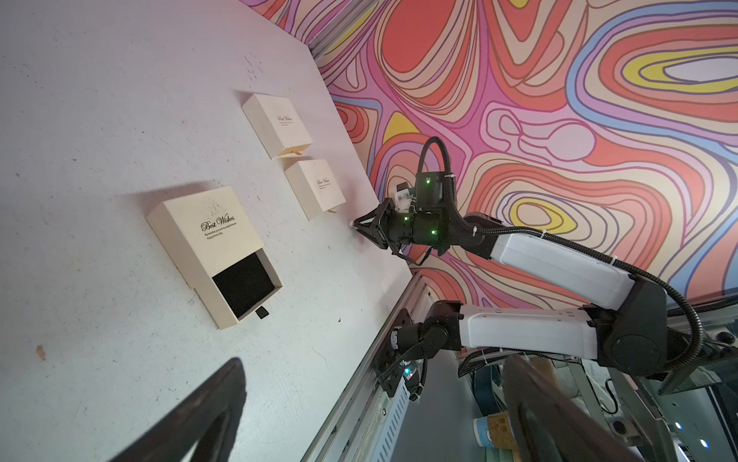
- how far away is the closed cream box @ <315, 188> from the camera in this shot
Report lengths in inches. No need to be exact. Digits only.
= 18
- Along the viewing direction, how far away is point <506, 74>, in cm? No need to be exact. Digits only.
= 63
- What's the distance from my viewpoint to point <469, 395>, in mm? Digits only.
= 771
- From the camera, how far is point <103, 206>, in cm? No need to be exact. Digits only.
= 23
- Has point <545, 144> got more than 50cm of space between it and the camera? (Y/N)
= Y.
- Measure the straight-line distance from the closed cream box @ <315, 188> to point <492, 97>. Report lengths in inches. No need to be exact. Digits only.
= 20
